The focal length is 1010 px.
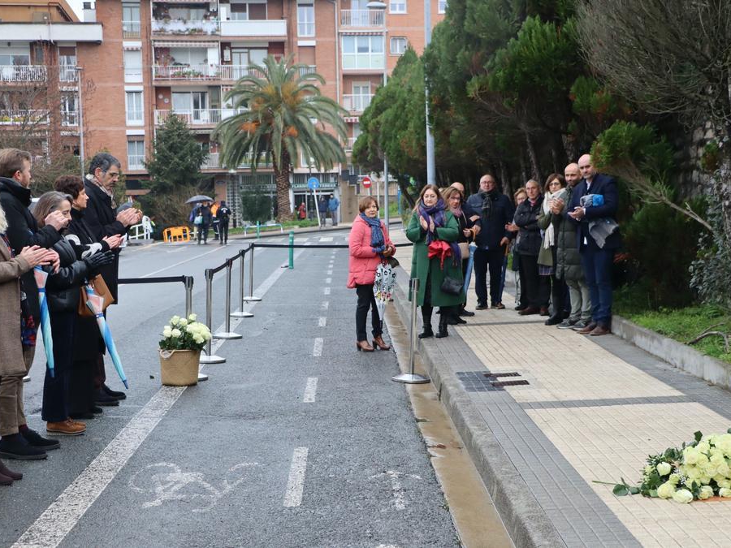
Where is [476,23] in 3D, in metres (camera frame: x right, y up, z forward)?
(1.83, 4.14, 16.60)

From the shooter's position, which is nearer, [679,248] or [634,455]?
[634,455]

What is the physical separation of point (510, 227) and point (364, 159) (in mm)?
32586

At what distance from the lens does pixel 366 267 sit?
1191 cm

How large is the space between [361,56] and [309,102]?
55.8 ft

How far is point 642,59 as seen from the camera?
9646 millimetres

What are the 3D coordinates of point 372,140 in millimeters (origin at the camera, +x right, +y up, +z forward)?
(290, 5611, 42187)

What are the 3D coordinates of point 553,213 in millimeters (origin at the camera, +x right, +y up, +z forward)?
(2333, 746, 12471)

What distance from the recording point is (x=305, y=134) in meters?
54.0

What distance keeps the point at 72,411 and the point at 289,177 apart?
54929 millimetres

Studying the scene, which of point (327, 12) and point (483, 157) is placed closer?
point (483, 157)

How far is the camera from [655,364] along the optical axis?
32.6ft

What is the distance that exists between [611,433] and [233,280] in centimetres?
1548

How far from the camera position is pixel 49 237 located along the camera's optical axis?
7.24m

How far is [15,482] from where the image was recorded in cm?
634

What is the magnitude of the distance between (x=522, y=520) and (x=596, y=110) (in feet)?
28.7

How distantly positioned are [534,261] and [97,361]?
728cm

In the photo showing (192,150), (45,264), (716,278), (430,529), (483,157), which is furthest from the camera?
(192,150)

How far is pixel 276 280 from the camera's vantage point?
23.5m

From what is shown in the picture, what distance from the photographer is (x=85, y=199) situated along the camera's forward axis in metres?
8.14

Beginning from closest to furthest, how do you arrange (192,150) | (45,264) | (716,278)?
(45,264)
(716,278)
(192,150)

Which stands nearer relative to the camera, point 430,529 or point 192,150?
point 430,529

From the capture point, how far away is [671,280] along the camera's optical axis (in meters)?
12.5
